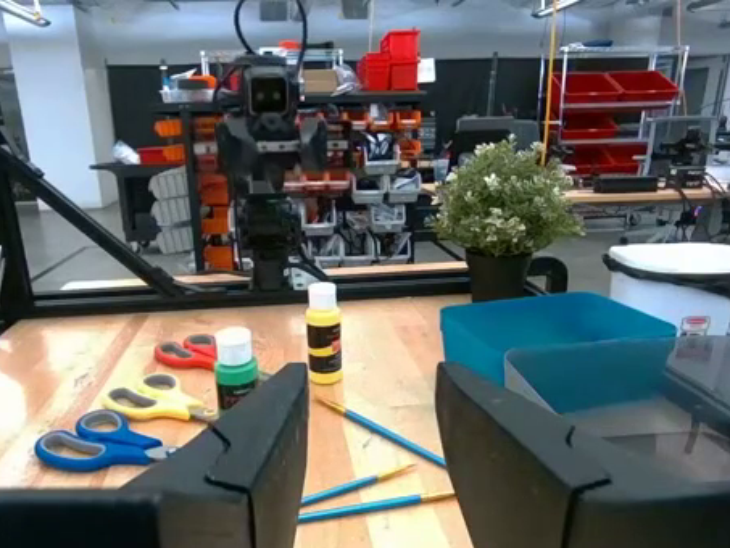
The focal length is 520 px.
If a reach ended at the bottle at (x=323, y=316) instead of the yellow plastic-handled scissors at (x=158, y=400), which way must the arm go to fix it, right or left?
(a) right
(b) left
(b)
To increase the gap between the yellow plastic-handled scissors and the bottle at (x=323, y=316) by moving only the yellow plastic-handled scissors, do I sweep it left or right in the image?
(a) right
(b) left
(b)
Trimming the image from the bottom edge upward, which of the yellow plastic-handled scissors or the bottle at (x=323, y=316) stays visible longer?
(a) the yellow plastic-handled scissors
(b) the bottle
(b)
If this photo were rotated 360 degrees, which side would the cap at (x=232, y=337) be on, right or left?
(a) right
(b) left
(b)
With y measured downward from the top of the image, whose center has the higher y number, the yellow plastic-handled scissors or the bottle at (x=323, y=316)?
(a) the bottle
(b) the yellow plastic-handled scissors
(b)
